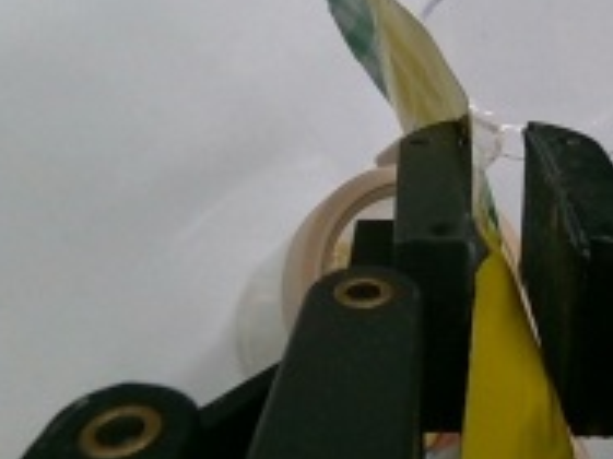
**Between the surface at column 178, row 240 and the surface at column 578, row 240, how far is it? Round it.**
9 inches.

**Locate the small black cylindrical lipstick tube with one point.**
I can't spot any small black cylindrical lipstick tube.

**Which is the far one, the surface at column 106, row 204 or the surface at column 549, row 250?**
The surface at column 106, row 204.

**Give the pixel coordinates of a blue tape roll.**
The camera can't see the blue tape roll from here.

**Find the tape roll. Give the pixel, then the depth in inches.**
column 326, row 250, 8 inches

